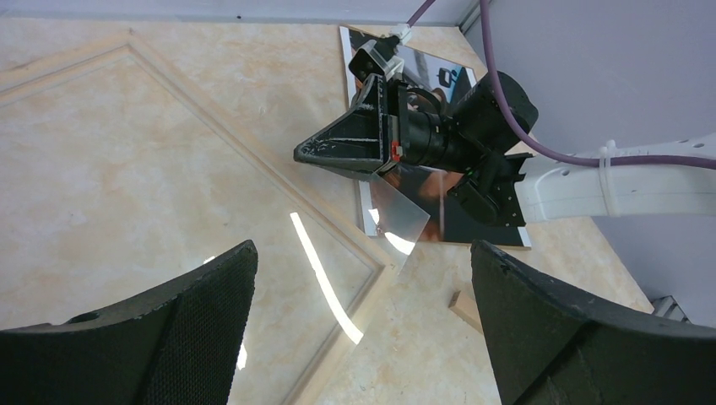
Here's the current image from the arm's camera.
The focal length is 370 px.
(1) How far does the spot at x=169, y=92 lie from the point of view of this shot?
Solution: Somewhere near 439 millimetres.
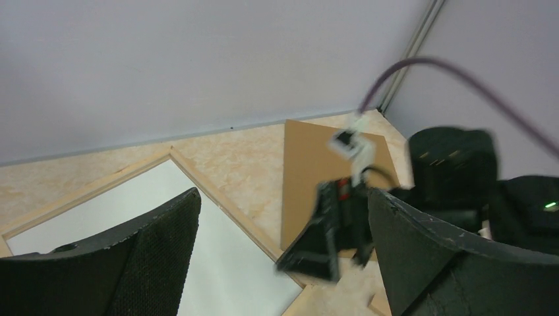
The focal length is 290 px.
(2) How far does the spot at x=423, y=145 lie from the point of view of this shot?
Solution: Somewhere near 250 millimetres.
